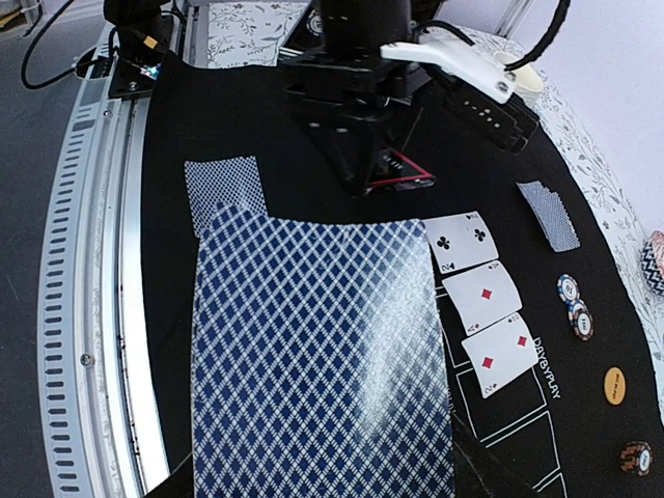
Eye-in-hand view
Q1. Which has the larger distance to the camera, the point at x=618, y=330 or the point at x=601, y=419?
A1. the point at x=618, y=330

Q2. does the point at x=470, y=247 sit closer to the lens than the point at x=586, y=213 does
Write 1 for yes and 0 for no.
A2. 1

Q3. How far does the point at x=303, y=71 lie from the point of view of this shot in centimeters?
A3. approx. 18.3 cm

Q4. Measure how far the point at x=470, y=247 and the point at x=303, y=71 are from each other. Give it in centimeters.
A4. approx. 25.8 cm

